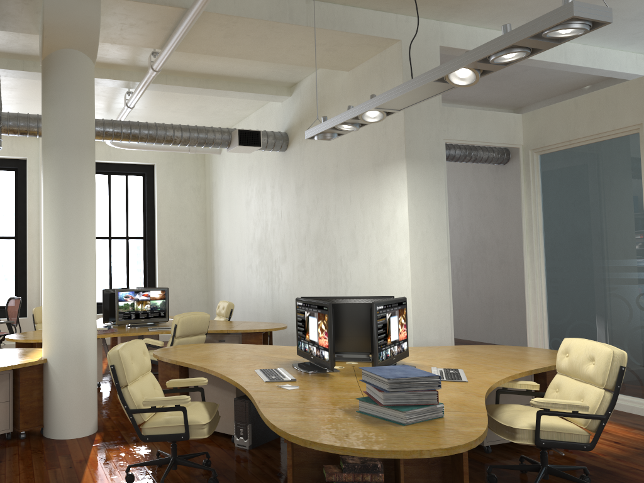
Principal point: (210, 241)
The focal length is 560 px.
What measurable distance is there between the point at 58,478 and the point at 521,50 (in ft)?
14.3

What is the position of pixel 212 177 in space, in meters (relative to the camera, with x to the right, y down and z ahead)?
(0.05, -1.43, 12.39)

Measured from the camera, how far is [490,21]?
6.64m

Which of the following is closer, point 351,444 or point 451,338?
point 351,444

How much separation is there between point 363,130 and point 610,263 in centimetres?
306

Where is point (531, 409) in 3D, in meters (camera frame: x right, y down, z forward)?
(2.30, 1.21, 4.00)

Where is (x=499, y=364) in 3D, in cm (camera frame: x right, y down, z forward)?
(234, 100, 452)

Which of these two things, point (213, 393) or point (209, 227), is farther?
point (209, 227)

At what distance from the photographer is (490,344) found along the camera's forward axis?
35.6 feet

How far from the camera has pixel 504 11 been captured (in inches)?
251

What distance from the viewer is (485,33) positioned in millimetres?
6822

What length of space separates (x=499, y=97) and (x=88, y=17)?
755 cm

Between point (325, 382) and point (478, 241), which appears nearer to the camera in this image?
point (325, 382)

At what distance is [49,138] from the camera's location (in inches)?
212

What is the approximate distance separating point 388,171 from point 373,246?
933mm

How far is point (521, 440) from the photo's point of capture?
357 centimetres

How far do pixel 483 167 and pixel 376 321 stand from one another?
8.51m

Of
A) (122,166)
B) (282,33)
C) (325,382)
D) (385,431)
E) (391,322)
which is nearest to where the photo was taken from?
(385,431)

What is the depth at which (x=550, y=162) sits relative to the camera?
6.66 metres

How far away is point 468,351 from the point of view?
521cm

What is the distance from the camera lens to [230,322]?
27.9 feet

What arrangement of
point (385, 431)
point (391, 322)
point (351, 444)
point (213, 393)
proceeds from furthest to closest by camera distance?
point (213, 393) → point (391, 322) → point (385, 431) → point (351, 444)

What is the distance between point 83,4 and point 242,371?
3.64 metres
